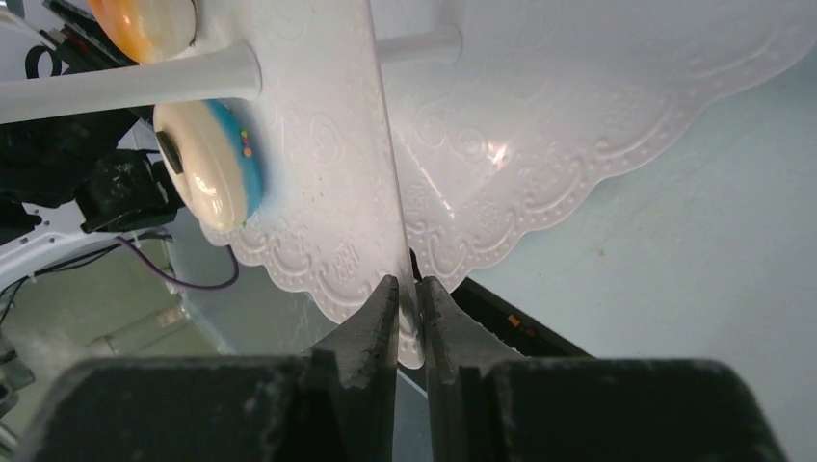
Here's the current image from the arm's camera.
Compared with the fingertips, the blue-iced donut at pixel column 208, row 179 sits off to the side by 84 mm left.
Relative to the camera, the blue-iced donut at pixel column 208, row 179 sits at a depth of 173 mm.
